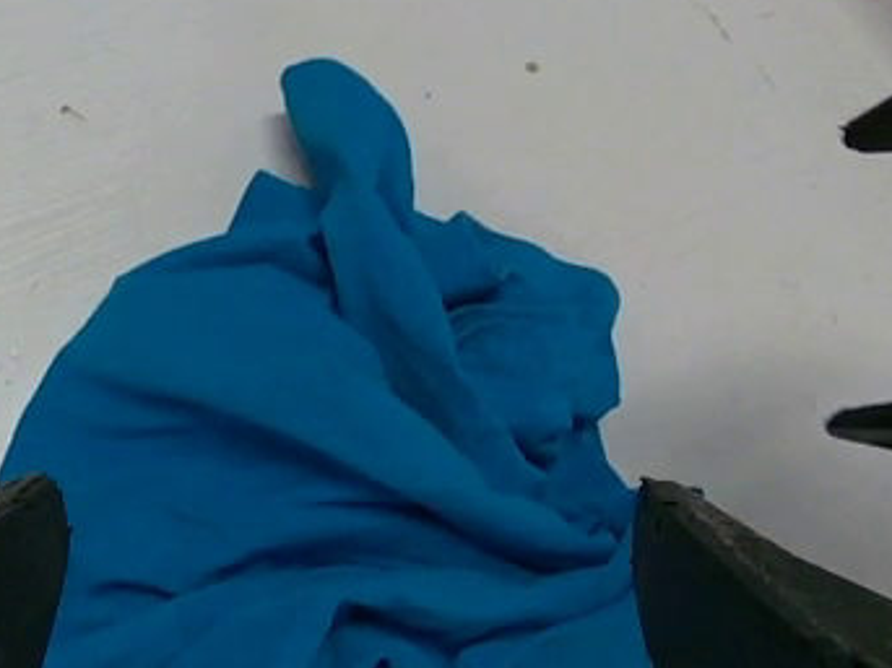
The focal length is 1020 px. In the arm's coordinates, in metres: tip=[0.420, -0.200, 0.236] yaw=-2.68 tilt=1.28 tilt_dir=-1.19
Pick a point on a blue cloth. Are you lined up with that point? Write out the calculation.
Blue cloth: pixel (315, 427)
Spot straight below the gripper: (209, 650)
Offset right in the image ≈ 0.023 m
Offset up in the image ≈ 0.061 m
Image right, in the arm's axes = (cos(yaw), sin(yaw)) = (cos(-2.68), sin(-2.68)) = (-0.895, -0.445)
Image up, in the arm's axes = (-sin(yaw), cos(yaw)) = (0.445, -0.895)
Move = offset right × image right + offset up × image up = 0.023 × (-0.895, -0.445) + 0.061 × (0.445, -0.895) = (0.007, -0.065) m
Goal = tip + move = (0.420, -0.200) + (0.007, -0.065) = (0.427, -0.265) m
Distance to move = √(0.007² + (-0.065)²) = 0.065 m
Lined up (within 0.02 m)? 0.065 ≥ 0.02, so no
